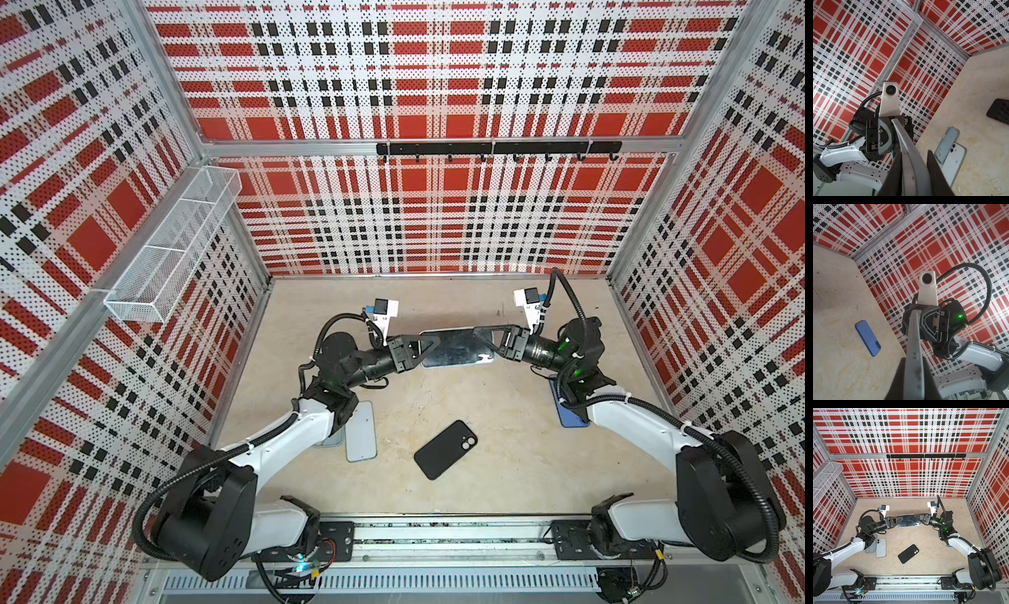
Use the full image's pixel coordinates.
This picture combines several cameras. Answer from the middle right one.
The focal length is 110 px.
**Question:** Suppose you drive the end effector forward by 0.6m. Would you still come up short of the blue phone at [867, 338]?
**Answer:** no

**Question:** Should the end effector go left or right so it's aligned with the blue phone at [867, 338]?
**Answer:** For the blue phone at [867, 338], it's left.

